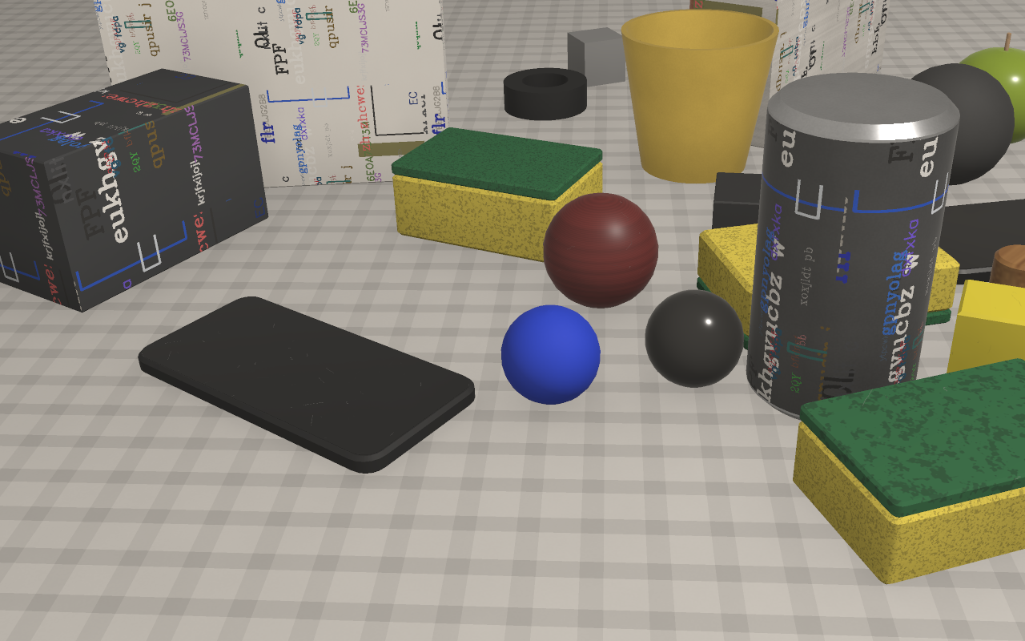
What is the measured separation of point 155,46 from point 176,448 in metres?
0.28

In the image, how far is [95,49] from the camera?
0.95 m

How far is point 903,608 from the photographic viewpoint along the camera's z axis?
0.35m

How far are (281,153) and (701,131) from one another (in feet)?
0.80

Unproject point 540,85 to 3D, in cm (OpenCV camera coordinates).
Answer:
(2.0, -16.5, 78.6)

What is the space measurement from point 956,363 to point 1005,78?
272 mm

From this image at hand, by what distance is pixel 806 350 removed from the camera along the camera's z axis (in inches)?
16.46

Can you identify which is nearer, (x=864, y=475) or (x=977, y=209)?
(x=864, y=475)

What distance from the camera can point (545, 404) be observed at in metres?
0.45

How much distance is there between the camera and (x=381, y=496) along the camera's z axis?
1.330 ft

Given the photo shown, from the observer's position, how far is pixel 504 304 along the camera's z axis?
53.0 centimetres

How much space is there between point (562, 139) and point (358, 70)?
150 millimetres

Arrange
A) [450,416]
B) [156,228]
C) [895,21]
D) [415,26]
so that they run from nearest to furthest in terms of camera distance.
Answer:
1. [450,416]
2. [156,228]
3. [415,26]
4. [895,21]

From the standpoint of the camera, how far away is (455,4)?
104.3 cm

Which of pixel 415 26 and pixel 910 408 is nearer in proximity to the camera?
pixel 910 408

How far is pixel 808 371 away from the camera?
0.42 metres

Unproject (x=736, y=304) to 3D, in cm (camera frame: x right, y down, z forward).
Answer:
(9.7, -0.7, 48.7)
